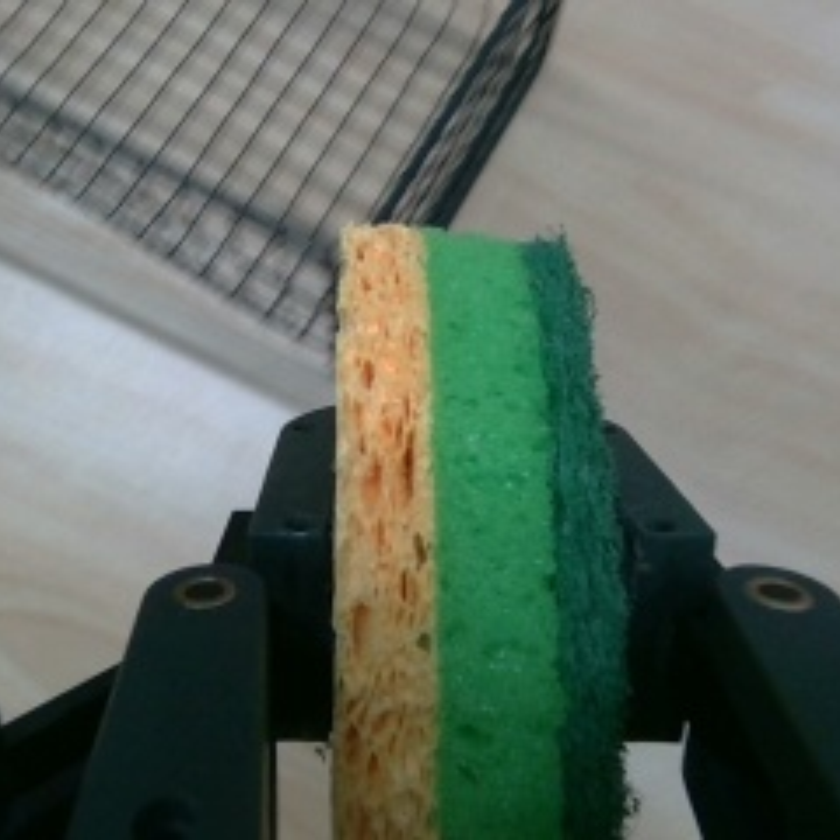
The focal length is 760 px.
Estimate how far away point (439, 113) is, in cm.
26.6
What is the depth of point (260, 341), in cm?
24.2
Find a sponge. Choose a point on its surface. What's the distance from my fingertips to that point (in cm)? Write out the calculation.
Where the fingertips would meet: at (443, 463), depth ≈ 11.2 cm
Sponge: at (481, 603), depth ≈ 6.8 cm
Forward = object depth − fingertip depth = 6.8 − 11.2 = -4.4 cm
Right of the fingertips ≈ 0.0 cm
Down from the fingertips ≈ 1.0 cm
Total distance = √(forward² + right² + down²) = √((-4.4)² + 0.0² + 1.0²) = 4.5 cm
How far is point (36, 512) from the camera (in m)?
0.224
